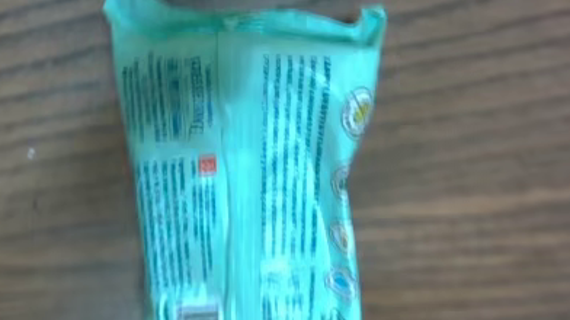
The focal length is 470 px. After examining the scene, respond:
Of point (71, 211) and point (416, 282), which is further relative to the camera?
point (416, 282)

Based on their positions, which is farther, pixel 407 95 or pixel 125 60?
pixel 407 95

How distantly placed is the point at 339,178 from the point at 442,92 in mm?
56

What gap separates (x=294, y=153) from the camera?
135mm

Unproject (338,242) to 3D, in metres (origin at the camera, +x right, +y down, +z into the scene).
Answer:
(0.016, 0.025, 0.146)

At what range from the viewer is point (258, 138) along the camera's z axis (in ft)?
0.434

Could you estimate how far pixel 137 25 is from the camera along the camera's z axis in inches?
4.81

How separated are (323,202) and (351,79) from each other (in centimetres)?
3.6

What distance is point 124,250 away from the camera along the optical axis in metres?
0.156

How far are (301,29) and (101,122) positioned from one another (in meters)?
0.069

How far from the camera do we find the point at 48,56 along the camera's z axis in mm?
138

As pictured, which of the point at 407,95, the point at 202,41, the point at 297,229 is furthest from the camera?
the point at 407,95

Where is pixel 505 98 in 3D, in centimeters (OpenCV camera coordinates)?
(7.3, -2.0, 17.3)

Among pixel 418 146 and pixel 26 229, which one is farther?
pixel 418 146

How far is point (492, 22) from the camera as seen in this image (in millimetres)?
167

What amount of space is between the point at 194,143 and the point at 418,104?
0.079 m

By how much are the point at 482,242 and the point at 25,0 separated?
17.5 cm

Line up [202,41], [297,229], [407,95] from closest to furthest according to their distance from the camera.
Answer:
1. [202,41]
2. [297,229]
3. [407,95]

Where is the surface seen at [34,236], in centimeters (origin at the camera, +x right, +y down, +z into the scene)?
(-8.5, 2.6, 14.8)

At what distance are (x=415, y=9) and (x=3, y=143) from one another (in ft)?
0.450

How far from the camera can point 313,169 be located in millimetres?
137

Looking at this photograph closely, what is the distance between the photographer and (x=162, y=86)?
12.4 cm

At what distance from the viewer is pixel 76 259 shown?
0.153 m
